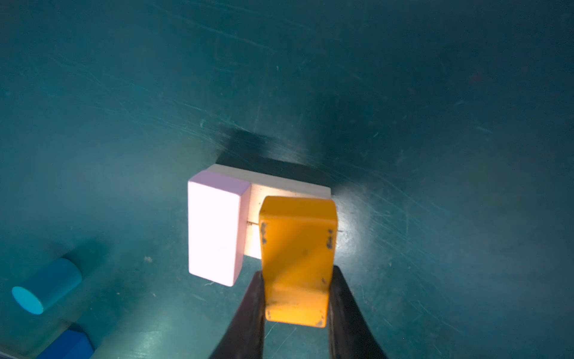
Distance between the surface at (125, 166) and the surface at (388, 34) please

About 0.177 m

what depth is the surface at (512, 96) at

About 0.089 m

Distance of the surface at (512, 96) relative to the surface at (179, 77)?

About 0.164 m

Distance of the surface at (125, 166) from the lens?

About 0.141 m

Less than 0.2 m from the camera: is that where the surface at (388, 34) is? True or false?

True

How much distance lies between the surface at (209, 66) and the surface at (445, 260), point to point?

About 0.171 m

